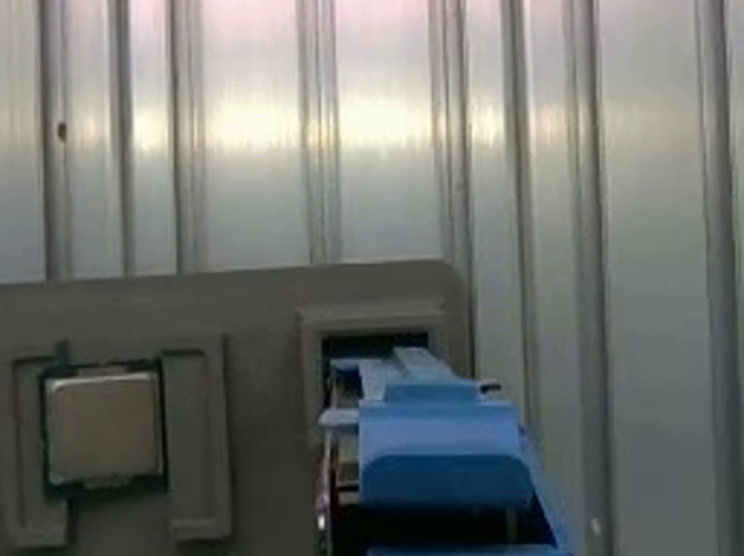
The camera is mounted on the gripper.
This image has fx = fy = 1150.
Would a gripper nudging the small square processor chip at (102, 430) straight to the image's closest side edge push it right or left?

left

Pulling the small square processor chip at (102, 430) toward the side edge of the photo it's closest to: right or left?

left

